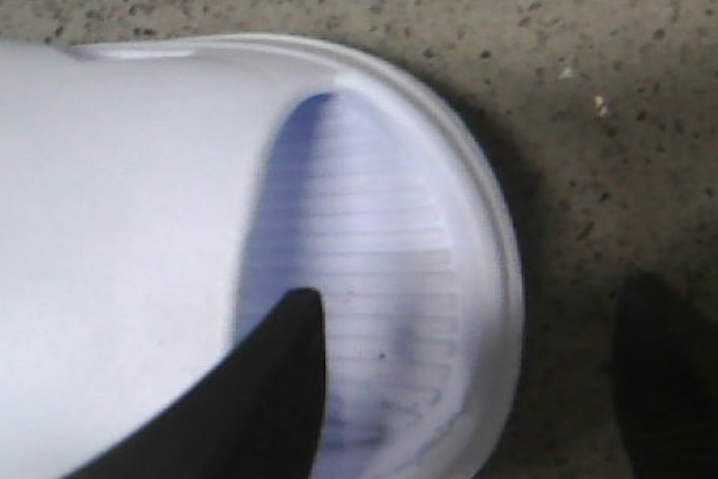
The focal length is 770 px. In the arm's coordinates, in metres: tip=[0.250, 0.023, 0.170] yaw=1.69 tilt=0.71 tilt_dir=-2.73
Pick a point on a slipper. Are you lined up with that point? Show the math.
Slipper: at (157, 187)
Spot straight below the gripper: (514, 343)
Gap right in the image ≈ -0.061 m
Gap up in the image ≈ 0.029 m
Image right, in the arm's axes = (cos(yaw), sin(yaw)) = (cos(1.69), sin(1.69)) = (-0.119, 0.993)
Image up, in the arm's axes = (-sin(yaw), cos(yaw)) = (-0.993, -0.119)
Move = gap right × image right + gap up × image up = -0.061 × (-0.119, 0.993) + 0.029 × (-0.993, -0.119) = (-0.022, -0.064) m
New position = tip + move = (0.250, 0.023) + (-0.022, -0.064) = (0.228, -0.041) m
Length of the move = √((-0.022)² + (-0.064)²) = 0.068 m
Lined up (within 0.02 m)? 0.068 ≥ 0.02, so no
